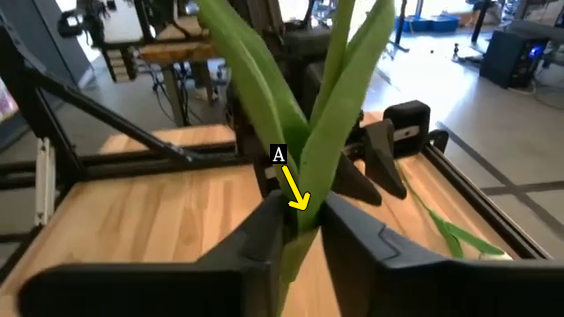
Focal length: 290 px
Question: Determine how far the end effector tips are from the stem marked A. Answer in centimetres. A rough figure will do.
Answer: 1 centimeter

